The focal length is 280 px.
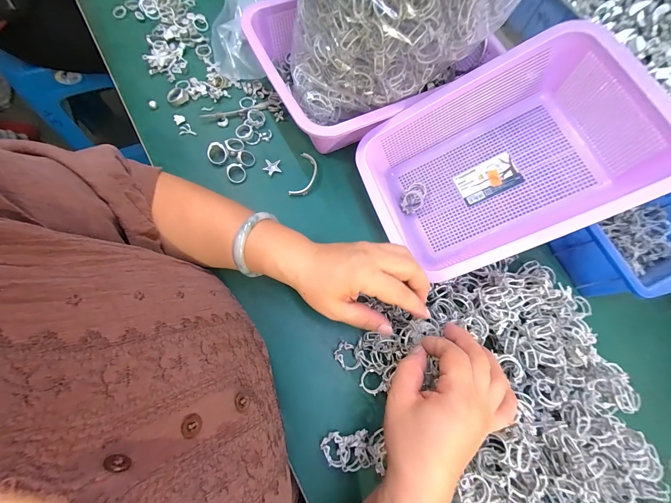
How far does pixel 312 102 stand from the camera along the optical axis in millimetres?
334

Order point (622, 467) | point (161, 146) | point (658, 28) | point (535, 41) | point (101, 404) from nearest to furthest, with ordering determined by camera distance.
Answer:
point (101, 404) → point (622, 467) → point (535, 41) → point (161, 146) → point (658, 28)

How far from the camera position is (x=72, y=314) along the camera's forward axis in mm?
160

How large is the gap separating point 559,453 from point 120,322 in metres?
0.381

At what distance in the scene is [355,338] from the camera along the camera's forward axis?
317 mm

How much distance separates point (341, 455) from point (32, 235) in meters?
0.290

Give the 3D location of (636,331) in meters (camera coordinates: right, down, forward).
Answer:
(0.369, 0.098, 0.349)

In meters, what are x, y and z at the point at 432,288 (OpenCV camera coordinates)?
(0.110, 0.042, 0.321)

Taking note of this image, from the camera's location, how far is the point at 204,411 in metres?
0.197

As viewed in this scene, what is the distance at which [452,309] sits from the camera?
316 mm

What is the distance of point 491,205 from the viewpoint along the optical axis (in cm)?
34.4

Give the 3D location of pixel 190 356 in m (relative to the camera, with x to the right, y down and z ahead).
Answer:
(-0.103, 0.074, 0.201)

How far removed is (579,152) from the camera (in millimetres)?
327

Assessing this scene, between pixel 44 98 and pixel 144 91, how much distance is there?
26.04 inches

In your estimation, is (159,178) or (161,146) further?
(161,146)

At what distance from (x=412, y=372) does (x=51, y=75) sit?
104.5cm

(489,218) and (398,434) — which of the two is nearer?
(398,434)

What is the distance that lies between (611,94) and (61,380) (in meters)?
0.495

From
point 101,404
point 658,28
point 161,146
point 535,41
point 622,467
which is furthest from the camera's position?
point 658,28

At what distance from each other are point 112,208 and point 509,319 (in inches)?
14.96

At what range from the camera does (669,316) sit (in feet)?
1.168

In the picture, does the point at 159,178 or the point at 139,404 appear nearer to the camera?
the point at 139,404

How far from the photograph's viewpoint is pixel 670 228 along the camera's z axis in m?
0.364
